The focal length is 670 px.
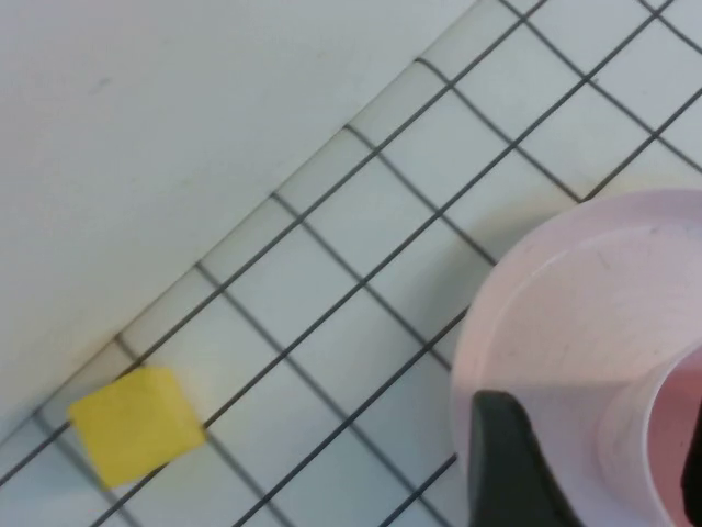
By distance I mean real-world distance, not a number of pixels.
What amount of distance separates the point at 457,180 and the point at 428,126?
3.4cm

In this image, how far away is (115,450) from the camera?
0.299 meters

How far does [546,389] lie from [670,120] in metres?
0.158

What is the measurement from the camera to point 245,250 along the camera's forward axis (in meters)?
0.352

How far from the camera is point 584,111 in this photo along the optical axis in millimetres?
354

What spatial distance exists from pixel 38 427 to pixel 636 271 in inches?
11.81

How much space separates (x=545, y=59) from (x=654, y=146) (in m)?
0.074

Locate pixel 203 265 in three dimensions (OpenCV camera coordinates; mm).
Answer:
(-78, -3, 346)

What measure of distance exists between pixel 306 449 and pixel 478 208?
14.9 centimetres

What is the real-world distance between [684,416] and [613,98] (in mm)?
167

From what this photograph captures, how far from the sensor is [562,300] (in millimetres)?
311

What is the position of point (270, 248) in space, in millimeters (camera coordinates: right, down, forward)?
(-44, -11, 350)

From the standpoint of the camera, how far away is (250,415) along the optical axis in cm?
33.2

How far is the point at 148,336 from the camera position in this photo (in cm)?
34.1

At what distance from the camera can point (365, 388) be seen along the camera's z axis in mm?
332

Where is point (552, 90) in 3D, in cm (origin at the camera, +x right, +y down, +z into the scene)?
(10.6, -9.6, 35.9)

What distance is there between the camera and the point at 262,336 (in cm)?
34.0

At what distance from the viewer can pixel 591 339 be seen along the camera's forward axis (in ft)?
1.023
